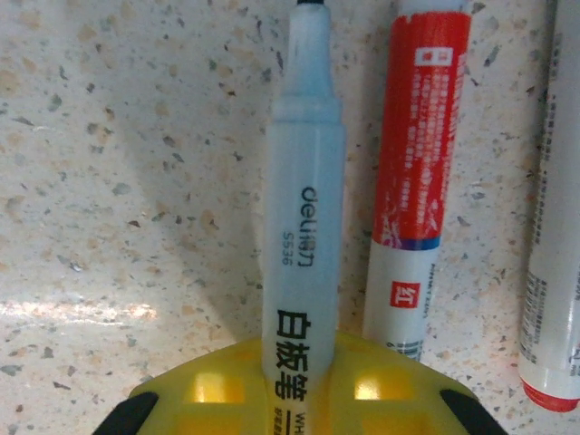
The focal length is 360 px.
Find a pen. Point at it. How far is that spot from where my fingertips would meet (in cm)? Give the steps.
Where the fingertips would meet: pixel (296, 352), depth: about 9.3 cm
Pen: pixel (430, 32), depth: about 6.5 cm
Ahead = object depth - fingertip depth = 6.5 - 9.3 = -2.8 cm
Right of the fingertips: about 2.4 cm
Down from the fingertips: about -7.0 cm
Total distance = sqrt(ahead^2 + right^2 + down^2) = sqrt((-2.8)^2 + 2.4^2 + (-7.0)^2) = 7.9 cm
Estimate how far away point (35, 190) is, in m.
0.075
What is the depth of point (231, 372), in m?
0.070
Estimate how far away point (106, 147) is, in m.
0.074
